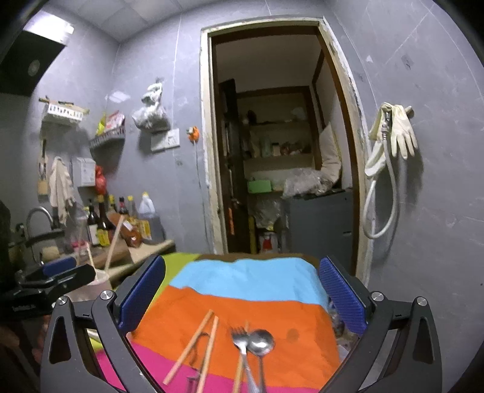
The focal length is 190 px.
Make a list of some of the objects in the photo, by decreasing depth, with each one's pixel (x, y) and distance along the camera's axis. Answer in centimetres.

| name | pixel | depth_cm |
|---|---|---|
| green box | [261, 186] | 193.1 |
| white plastic bag | [306, 180] | 121.8 |
| dark glass bottle | [123, 210] | 88.1 |
| white plastic jug | [152, 231] | 79.8 |
| dark glass bottle | [93, 219] | 75.9 |
| white plastic bag | [152, 117] | 75.7 |
| dark glass bottle | [104, 225] | 74.2 |
| white shower hose | [367, 232] | 61.2 |
| metal fork | [240, 337] | 23.3 |
| metal spoon | [261, 342] | 22.1 |

